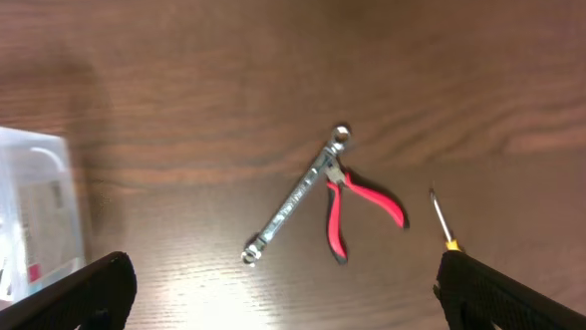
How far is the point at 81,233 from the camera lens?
1.056 feet

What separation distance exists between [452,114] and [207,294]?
305mm

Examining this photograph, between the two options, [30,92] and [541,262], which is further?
[541,262]

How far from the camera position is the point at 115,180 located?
1.048 feet

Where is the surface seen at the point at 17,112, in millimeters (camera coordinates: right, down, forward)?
(-280, -54, 313)

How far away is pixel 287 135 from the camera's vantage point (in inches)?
12.63

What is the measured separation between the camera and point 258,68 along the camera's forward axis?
0.317m

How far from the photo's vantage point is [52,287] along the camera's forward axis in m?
0.068

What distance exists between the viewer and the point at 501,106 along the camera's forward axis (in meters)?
0.324

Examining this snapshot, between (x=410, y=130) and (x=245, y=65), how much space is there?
0.573 feet

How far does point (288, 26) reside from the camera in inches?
12.40

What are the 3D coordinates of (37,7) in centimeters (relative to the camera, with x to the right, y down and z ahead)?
(-25.6, -15.8, 30.8)

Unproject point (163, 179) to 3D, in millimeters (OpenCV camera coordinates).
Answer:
(-130, 15, 321)

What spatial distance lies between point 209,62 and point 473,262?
0.963 ft

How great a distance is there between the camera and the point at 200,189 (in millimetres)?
322

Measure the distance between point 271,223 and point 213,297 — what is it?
0.097 meters

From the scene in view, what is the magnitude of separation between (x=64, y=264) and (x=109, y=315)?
269 millimetres

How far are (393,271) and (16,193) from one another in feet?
1.101

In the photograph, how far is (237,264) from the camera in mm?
327
